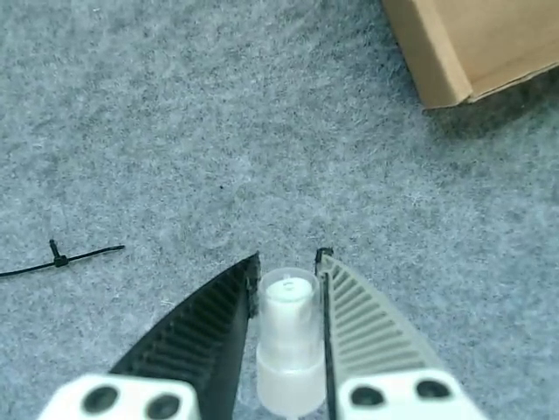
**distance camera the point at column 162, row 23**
16.4 cm

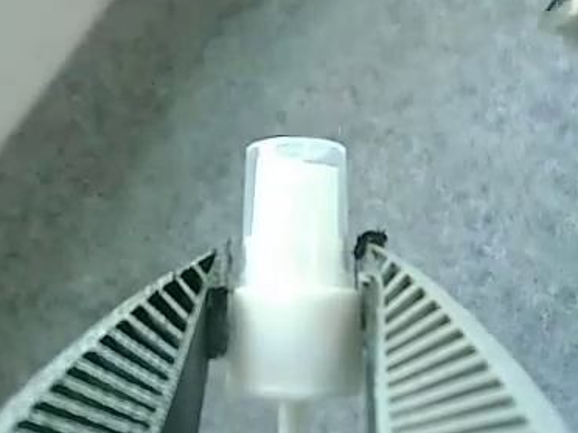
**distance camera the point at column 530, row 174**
33.1 cm

